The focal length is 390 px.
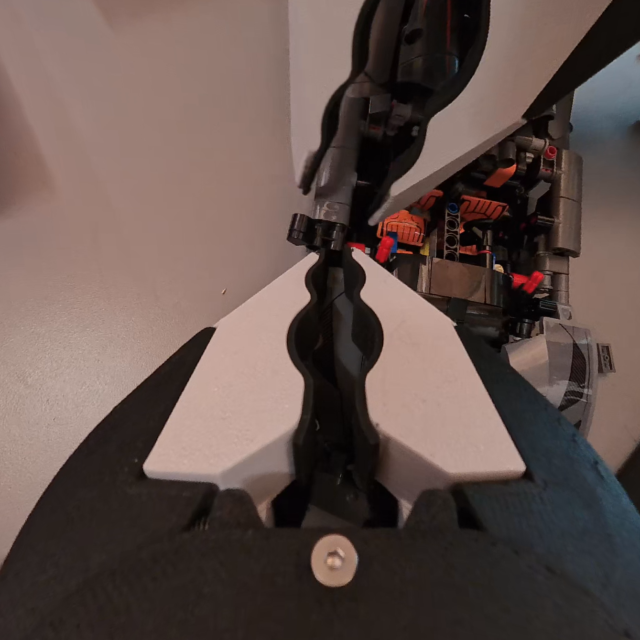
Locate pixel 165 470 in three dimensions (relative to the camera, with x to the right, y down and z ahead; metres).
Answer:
(-0.025, 0.024, 0.067)

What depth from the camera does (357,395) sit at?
78 millimetres

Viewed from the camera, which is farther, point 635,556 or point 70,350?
point 70,350

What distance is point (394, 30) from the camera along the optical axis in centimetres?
15.7

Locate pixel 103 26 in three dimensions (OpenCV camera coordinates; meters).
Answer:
(-0.113, -0.155, 0.197)

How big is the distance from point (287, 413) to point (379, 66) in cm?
15.3

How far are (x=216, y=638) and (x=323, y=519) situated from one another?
0.137 m

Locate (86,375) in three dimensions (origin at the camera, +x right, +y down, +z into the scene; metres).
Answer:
(-0.098, 0.023, 0.170)

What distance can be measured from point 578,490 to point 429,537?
27 millimetres

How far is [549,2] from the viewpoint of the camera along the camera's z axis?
0.266 ft

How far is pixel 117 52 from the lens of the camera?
7.72 inches

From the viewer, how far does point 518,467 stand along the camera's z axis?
2.53 inches

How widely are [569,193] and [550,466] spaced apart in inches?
5.86

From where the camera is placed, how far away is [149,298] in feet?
0.587

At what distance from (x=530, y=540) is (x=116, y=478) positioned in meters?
0.064

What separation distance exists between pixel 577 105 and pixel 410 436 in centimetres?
28.5

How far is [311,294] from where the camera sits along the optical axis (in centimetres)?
10.8

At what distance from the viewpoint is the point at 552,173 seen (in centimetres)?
16.5

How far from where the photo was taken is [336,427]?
0.143 m
